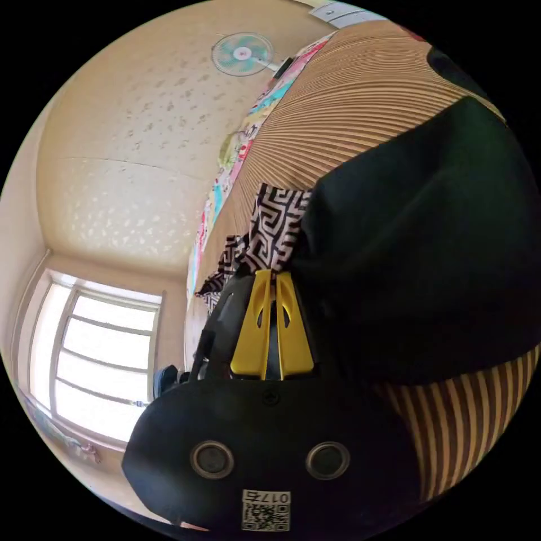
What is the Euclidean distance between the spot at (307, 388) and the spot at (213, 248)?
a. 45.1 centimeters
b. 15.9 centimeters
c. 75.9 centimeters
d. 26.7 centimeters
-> c
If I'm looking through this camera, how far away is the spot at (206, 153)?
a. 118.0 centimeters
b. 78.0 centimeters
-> a
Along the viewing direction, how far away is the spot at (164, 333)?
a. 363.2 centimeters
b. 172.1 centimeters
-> b
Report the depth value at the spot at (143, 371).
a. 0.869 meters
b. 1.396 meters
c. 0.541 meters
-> b
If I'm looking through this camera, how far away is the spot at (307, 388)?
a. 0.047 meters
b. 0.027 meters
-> a
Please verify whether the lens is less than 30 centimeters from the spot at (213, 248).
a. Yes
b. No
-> b
